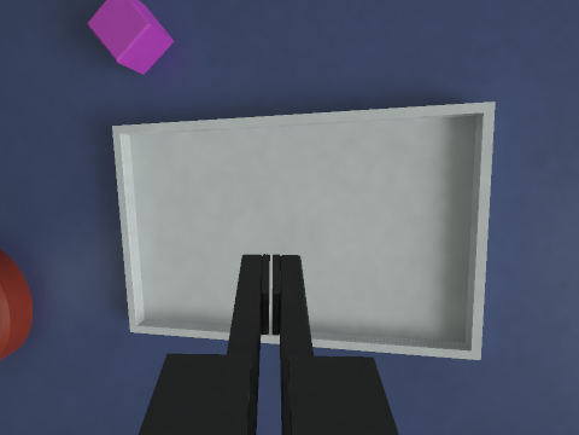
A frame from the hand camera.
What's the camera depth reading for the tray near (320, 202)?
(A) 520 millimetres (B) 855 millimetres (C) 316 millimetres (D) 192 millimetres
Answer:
(D) 192 millimetres
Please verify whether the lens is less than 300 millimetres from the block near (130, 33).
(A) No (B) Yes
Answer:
(B) Yes
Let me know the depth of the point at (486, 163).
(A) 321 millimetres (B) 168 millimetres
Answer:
(B) 168 millimetres
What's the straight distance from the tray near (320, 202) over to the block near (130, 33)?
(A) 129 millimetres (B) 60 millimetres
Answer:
(A) 129 millimetres
